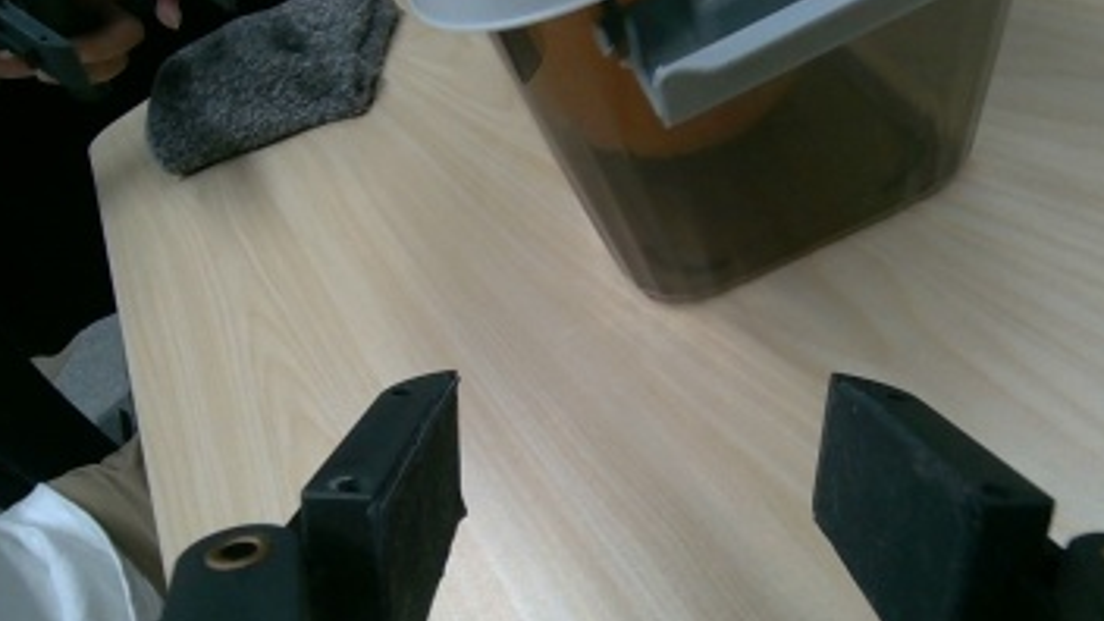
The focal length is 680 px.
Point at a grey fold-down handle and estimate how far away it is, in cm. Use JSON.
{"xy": [710, 45], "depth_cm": 13.8}
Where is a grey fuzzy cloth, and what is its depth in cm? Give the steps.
Location: (277, 76)
Edges: (147, 117), (390, 33)
Apparent size = √((390 - 147)² + (117 - 33)²) = 257 px
Real size ≈ 16.4 cm
Distance = focal length × real size / apparent size = 680 × 16.4 / 257 = 43.4 cm
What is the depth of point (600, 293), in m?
0.26
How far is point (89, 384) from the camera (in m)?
1.59
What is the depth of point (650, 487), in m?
0.21
